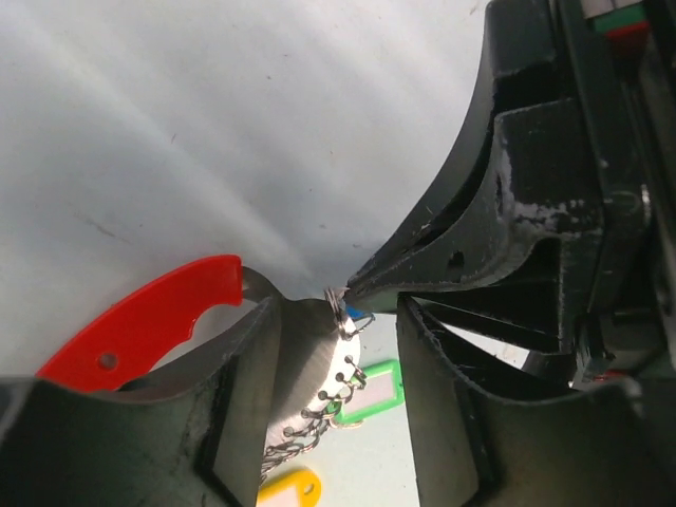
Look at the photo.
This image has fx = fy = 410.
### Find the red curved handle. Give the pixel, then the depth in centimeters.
138,318, 16 centimeters

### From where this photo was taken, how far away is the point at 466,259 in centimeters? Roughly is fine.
About 10 centimeters

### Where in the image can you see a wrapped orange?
Not found

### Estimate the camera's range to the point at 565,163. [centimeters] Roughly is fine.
About 6 centimeters

